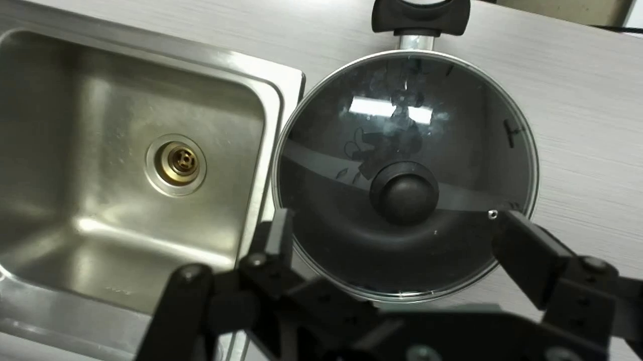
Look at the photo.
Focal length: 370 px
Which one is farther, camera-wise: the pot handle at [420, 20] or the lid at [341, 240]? Looks like the lid.
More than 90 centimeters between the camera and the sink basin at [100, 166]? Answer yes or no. no
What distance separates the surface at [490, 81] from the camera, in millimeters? The camera is 317 millimeters from the surface at [490, 81].
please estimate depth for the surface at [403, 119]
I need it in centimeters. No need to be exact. 35 centimeters, roughly.
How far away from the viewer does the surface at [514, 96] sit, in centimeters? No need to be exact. 43 centimeters from the camera.
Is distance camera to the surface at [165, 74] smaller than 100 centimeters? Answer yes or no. yes
